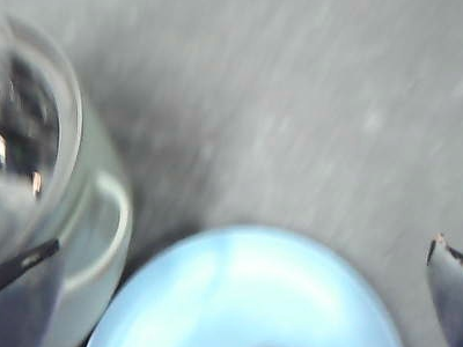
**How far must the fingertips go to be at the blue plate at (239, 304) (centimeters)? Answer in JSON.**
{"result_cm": 24.3}

